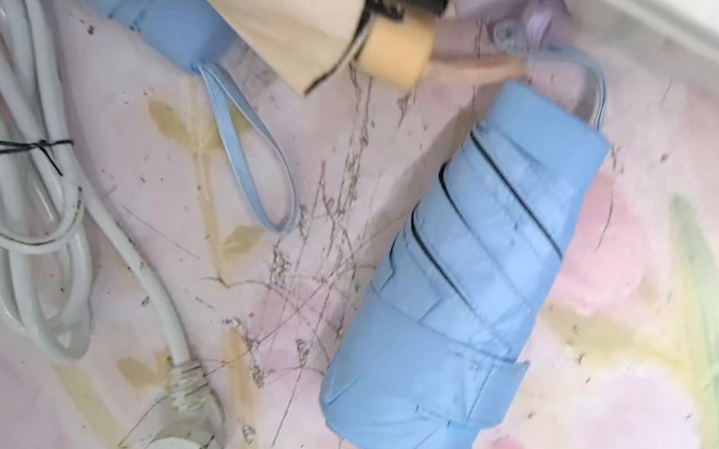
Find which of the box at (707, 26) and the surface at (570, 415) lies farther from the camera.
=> The surface at (570, 415)
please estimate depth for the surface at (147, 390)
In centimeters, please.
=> 30.4 cm
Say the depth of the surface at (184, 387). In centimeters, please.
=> 28.3 cm
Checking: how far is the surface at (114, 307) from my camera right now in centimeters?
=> 30.3 cm
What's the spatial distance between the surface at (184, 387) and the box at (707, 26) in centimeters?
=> 26.0 cm
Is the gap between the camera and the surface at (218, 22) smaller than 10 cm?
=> No
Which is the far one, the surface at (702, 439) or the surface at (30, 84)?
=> The surface at (30, 84)
